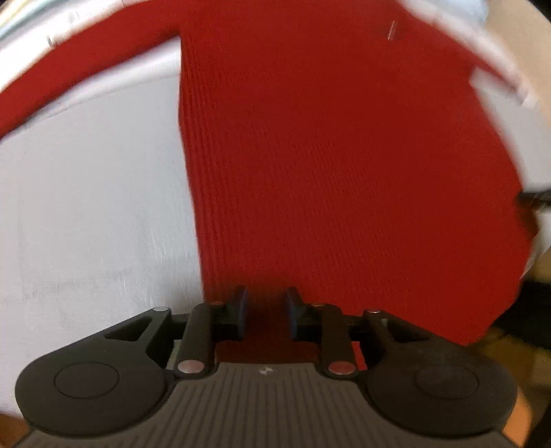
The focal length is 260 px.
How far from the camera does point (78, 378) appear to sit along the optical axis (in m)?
0.044

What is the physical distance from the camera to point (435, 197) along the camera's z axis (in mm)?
172

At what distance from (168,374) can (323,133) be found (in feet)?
0.561

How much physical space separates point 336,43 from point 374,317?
0.243m

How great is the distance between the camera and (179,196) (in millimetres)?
166

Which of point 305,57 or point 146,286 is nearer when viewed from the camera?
point 146,286

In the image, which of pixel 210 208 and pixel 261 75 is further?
pixel 261 75

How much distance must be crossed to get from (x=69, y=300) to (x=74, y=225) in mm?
55

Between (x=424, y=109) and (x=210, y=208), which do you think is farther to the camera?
(x=424, y=109)

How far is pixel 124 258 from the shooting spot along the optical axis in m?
0.152

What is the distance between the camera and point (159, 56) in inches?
7.45

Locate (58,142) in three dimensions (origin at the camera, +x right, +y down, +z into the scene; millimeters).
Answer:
(-185, -78, 159)

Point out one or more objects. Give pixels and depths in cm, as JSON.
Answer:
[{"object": "white table", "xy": [86, 206], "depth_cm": 15.4}, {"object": "red ribbed knit sweater", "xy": [327, 155], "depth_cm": 16.9}]

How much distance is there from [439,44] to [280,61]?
10.47 inches

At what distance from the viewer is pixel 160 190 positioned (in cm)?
16.5

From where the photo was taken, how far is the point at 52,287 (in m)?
0.137

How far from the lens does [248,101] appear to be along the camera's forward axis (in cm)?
17.3

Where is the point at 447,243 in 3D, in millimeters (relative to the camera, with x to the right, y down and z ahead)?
(139, 10, 166)
